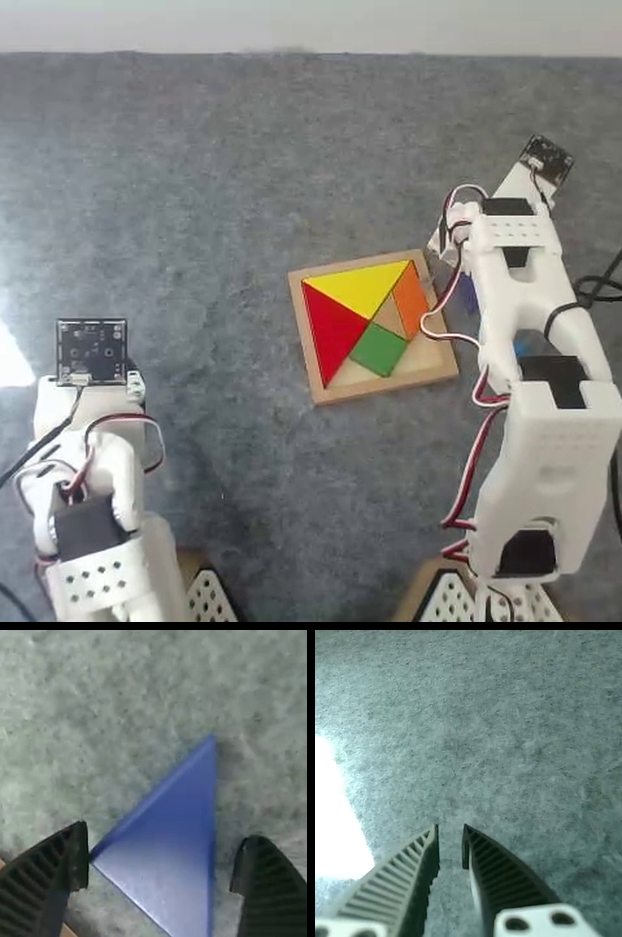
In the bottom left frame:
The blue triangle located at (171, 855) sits 5.2 in from the camera.
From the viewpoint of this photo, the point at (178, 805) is 5.1 in away.
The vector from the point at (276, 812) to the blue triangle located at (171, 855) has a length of 1.4 in.
